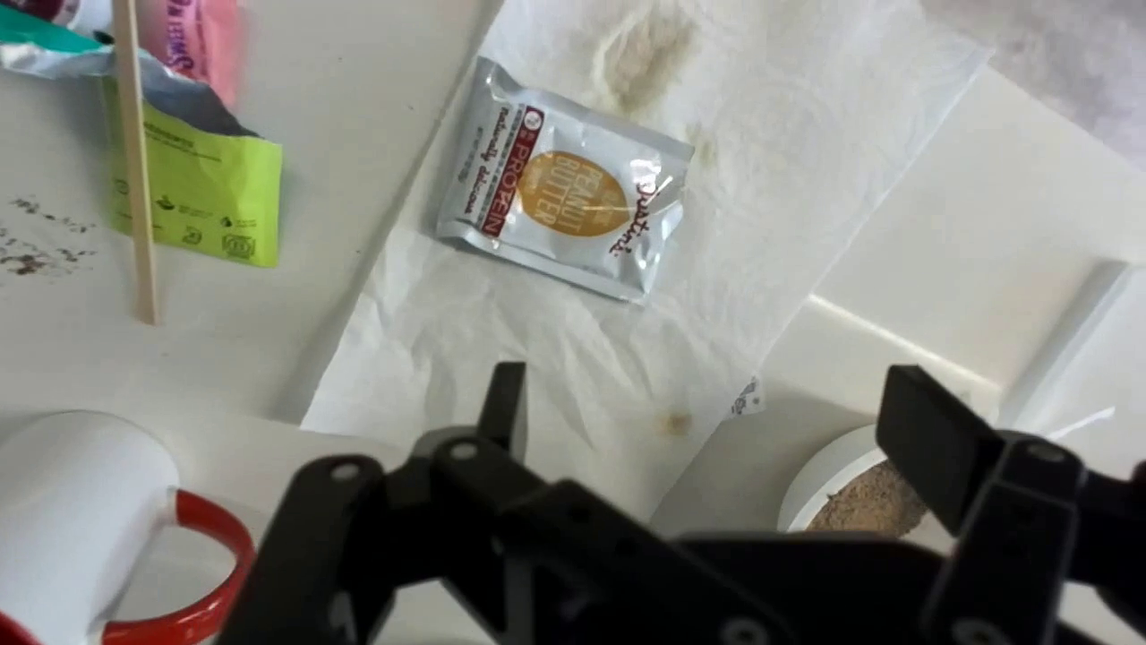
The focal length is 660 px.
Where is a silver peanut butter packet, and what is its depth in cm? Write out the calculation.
Pixel: (573, 188)
Edge pixels: (458, 146), (679, 222)
Size in the image = √((679 - 458)² + (222 - 146)²) = 234 px
Actual size ≈ 9.7 cm
Depth = focal length × actual size / size in the image = 660 × 9.7 / 234 = 27.4 cm
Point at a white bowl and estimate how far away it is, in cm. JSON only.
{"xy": [805, 498], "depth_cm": 29.4}
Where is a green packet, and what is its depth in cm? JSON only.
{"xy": [198, 198], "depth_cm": 24.0}
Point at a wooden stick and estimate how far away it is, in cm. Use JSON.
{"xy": [134, 179], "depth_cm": 23.3}
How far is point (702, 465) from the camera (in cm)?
33.7
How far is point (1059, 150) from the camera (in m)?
0.296
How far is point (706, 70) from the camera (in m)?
0.265
